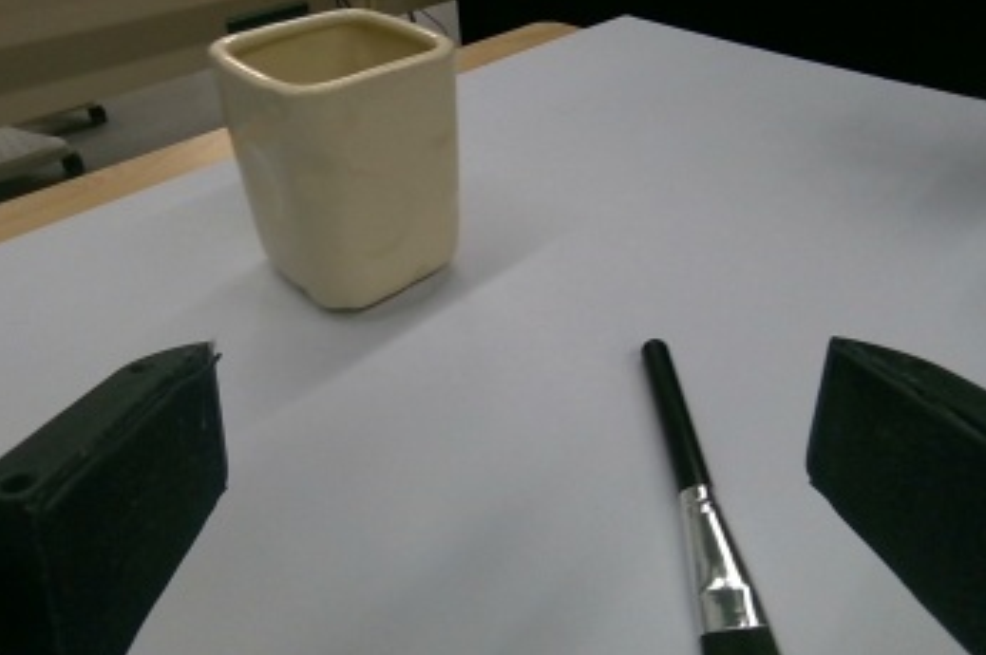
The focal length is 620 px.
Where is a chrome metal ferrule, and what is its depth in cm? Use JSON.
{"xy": [728, 608], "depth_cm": 18.2}
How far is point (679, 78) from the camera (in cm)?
49.8
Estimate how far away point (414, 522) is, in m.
0.207
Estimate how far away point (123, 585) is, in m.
0.067
